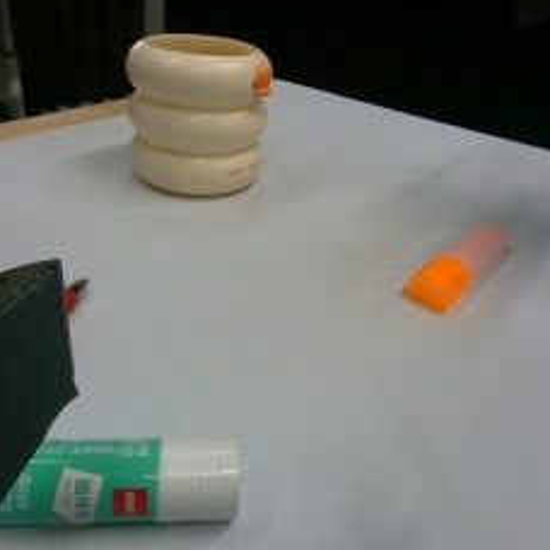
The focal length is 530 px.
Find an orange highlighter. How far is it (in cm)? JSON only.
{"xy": [437, 283], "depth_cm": 29.3}
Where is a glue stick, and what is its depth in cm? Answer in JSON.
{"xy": [90, 481], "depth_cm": 15.8}
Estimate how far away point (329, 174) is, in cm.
45.8
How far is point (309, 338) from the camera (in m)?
0.26
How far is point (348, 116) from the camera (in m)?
0.62
